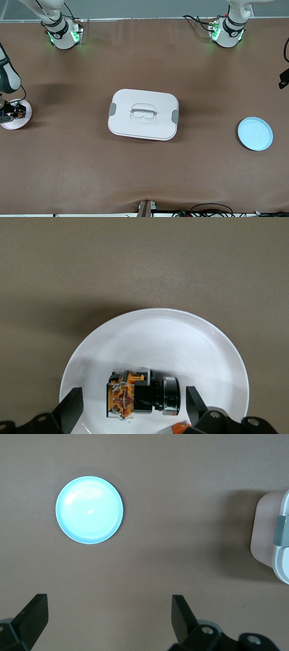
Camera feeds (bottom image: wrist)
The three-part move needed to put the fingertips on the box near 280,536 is 34 centimetres to the right, 2 centimetres up and 28 centimetres forward.
